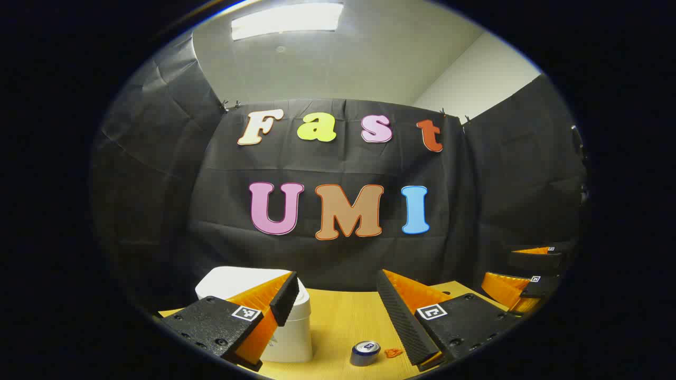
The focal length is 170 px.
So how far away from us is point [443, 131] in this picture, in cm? Roughly 81.9cm.
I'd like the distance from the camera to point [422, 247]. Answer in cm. Roughly 72.7cm from the viewpoint.
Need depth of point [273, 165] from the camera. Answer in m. I'd estimate 0.818m.
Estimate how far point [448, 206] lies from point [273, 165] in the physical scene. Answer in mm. Looks like 941mm.
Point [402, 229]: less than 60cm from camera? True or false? false
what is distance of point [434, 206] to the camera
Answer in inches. 29.9in, roughly.
